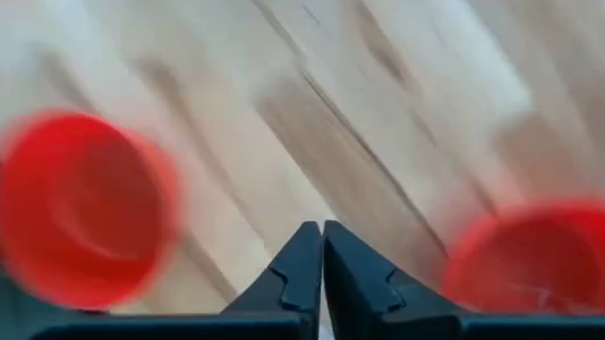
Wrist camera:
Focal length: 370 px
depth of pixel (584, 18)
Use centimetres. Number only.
20
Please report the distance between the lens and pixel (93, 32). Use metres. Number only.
0.24
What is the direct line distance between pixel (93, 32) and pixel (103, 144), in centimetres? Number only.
7
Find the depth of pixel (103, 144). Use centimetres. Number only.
24
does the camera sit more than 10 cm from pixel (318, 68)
yes
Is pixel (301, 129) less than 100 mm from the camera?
no
